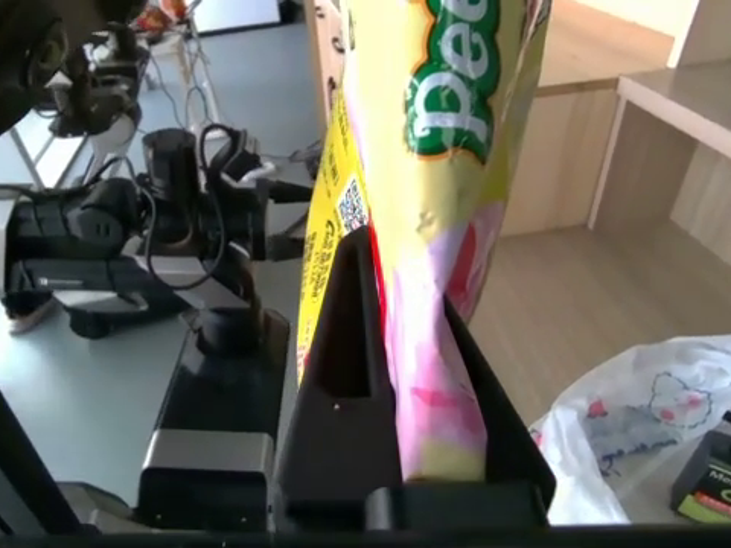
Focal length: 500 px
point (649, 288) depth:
30.5 inches.
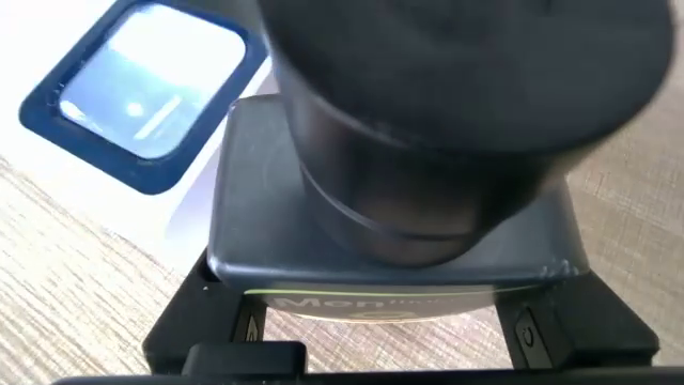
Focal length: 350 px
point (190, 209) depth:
5.2 inches.
